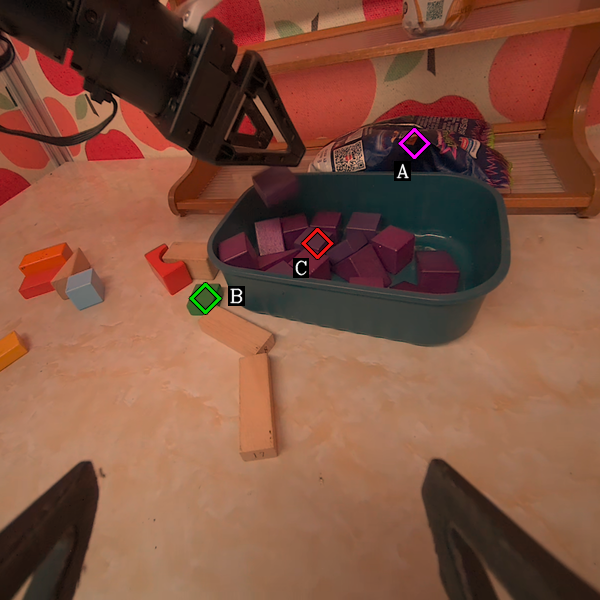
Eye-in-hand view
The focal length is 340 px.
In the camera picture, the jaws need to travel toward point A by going up.
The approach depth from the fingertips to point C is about 264 millimetres.
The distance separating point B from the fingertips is 261 millimetres.
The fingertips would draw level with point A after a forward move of 315 millimetres.
